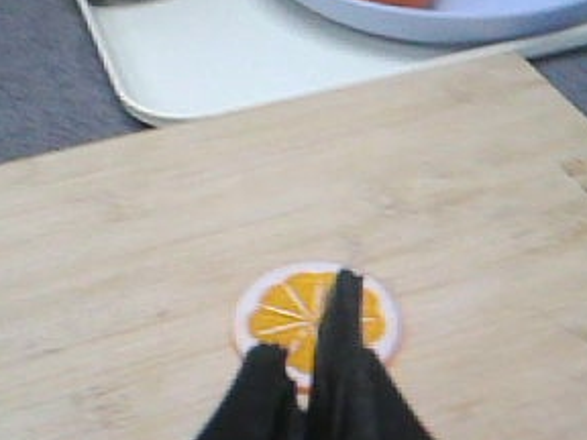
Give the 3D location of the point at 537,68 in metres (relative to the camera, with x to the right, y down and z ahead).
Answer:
(0.120, -0.075, 0.488)

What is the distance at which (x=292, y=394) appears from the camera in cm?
11.6

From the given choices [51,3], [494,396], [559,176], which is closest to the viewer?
[494,396]

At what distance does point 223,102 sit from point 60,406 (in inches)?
7.62

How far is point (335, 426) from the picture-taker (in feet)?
0.35

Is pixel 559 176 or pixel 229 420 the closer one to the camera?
pixel 229 420

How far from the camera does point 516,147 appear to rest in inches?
16.66

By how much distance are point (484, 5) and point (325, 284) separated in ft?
0.80

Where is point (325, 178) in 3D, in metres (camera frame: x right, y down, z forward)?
(0.013, -0.017, 0.408)

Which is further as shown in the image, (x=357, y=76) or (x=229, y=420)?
(x=357, y=76)

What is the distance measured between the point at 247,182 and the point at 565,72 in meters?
0.18

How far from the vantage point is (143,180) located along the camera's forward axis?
407mm

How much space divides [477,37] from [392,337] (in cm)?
20.6

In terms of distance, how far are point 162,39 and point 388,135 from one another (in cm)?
15.0

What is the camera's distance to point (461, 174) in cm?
41.0

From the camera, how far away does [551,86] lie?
458 millimetres

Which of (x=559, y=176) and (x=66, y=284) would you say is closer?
(x=66, y=284)

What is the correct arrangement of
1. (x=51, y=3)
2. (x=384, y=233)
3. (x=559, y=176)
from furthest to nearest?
1. (x=51, y=3)
2. (x=559, y=176)
3. (x=384, y=233)

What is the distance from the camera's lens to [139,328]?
1.132ft

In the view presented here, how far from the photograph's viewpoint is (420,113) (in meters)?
0.44

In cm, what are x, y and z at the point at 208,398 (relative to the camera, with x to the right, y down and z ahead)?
(-2.7, 5.7, 32.2)

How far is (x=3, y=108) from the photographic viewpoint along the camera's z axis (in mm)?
474
